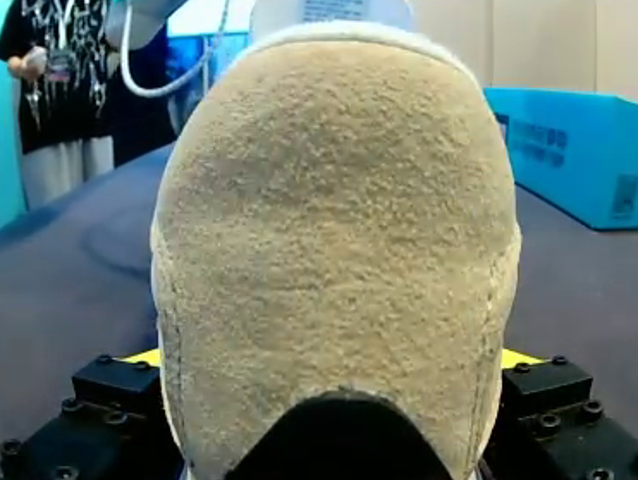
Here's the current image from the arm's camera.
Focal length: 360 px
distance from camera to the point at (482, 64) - 1.71 meters
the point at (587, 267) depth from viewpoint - 0.23 meters
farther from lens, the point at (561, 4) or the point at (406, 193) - the point at (561, 4)
